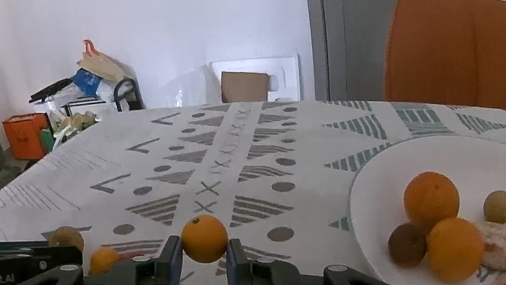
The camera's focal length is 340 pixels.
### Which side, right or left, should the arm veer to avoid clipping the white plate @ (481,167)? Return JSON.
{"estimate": "left"}

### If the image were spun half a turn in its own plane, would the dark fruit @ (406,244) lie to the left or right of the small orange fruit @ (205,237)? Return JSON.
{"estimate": "left"}

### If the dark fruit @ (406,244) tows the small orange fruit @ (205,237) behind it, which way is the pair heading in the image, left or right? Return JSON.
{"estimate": "right"}

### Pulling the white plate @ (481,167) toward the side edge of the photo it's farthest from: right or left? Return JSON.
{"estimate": "left"}

